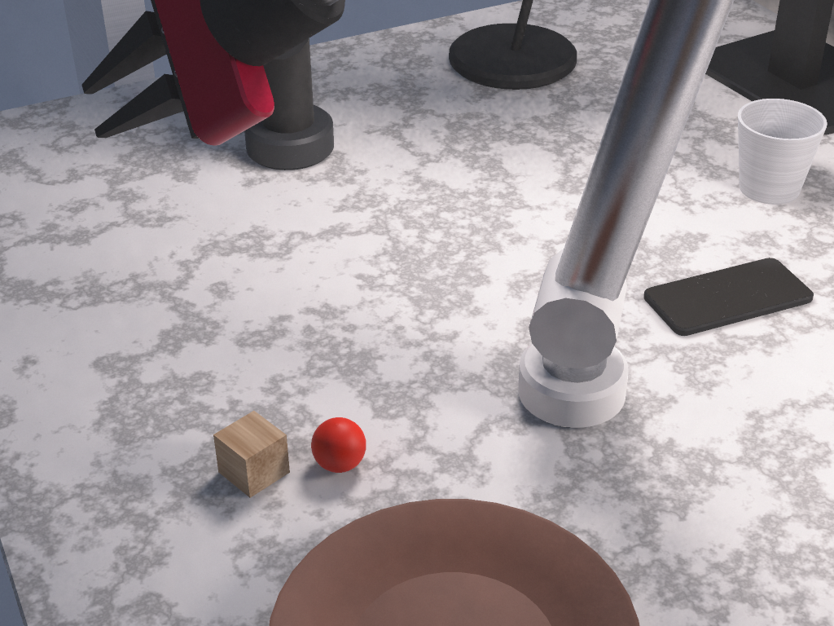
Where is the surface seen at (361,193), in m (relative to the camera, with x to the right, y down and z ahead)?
(-0.057, -0.122, 1.310)

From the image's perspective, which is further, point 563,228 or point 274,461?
point 563,228

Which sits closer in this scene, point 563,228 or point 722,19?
point 722,19

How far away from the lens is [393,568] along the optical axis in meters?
0.898

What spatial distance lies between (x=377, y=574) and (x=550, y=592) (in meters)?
0.120

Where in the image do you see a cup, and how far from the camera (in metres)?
(773, 157), 1.248 metres

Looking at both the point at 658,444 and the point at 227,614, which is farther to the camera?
the point at 658,444

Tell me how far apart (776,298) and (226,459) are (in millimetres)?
513

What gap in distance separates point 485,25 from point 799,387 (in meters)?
0.710

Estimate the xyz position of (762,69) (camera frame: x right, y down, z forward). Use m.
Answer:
(0.405, -0.285, 1.506)

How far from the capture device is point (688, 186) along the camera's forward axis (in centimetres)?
131.8

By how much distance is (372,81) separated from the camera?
1509 millimetres

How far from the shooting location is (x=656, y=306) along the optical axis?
1141 millimetres

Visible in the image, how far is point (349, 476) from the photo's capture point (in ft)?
3.223

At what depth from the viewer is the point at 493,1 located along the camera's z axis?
12.040ft

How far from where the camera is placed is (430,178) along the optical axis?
133.3cm

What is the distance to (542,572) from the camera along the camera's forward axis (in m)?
0.890

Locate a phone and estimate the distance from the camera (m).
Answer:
[727, 296], 1.151 m

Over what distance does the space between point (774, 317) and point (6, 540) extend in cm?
66.7
